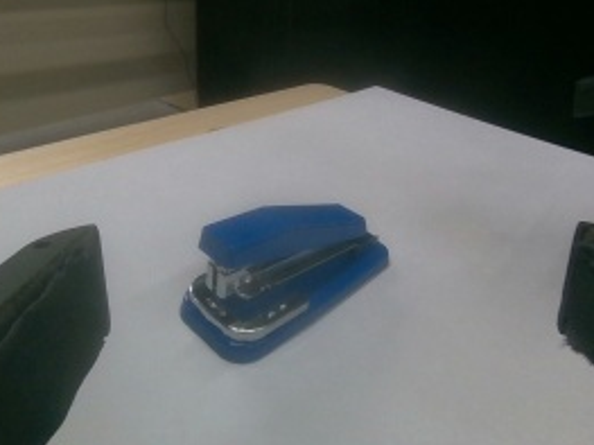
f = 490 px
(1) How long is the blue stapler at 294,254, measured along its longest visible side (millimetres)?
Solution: 114mm
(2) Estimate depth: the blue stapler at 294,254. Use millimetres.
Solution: 262mm
